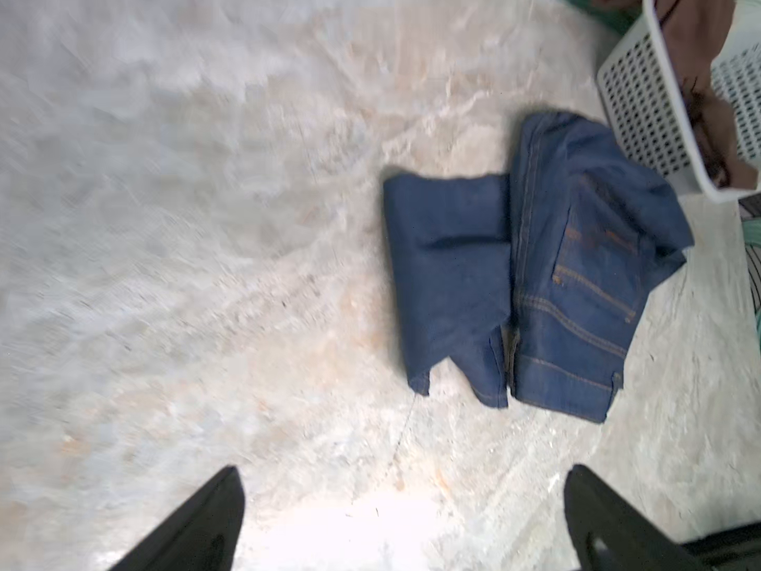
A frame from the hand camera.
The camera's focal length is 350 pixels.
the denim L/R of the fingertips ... right
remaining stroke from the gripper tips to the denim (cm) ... 26.3
